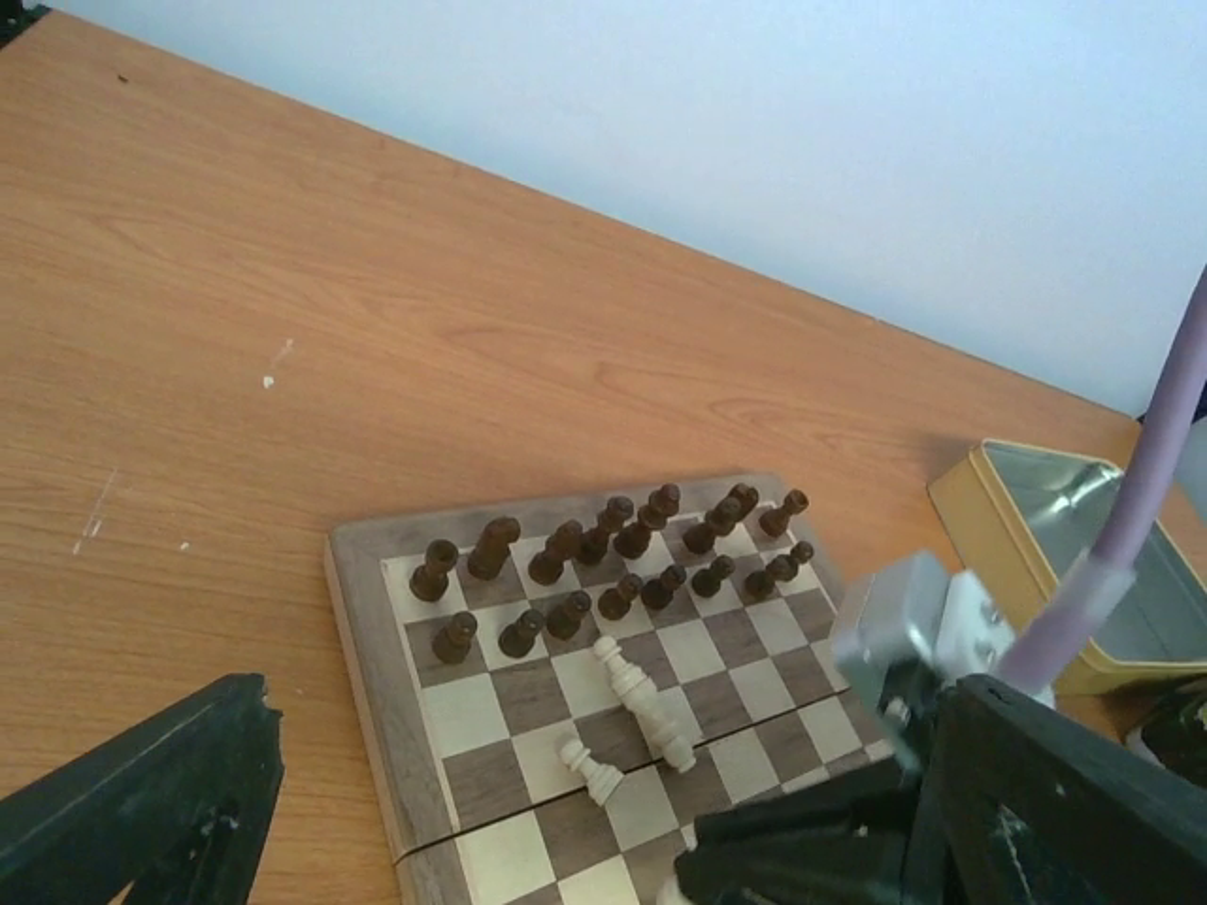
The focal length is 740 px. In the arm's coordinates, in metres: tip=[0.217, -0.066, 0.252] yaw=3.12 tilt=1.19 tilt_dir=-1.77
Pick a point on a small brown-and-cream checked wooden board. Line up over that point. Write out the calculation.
Small brown-and-cream checked wooden board: pixel (479, 796)
Going straight down, the gripper lands: below the image
Gap right in the image ≈ 0.042 m
Gap up in the image ≈ 0.054 m
Image right, in the arm's axes = (cos(yaw), sin(yaw)) = (cos(3.12), sin(3.12)) = (-1.000, 0.022)
Image up, in the arm's axes = (-sin(yaw), cos(yaw)) = (-0.022, -1.000)
Move = gap right * image right + gap up * image up = 0.042 * (-1.000, 0.022) + 0.054 * (-0.022, -1.000) = (-0.043, -0.053) m
New position = tip + move = (0.217, -0.066) + (-0.043, -0.053) = (0.174, -0.119) m
Length of the move = sqrt((-0.043)^2 + (-0.053)^2) = 0.068 m
Lined up before the move (within 0.02 m)? 0.068 >= 0.02, so no
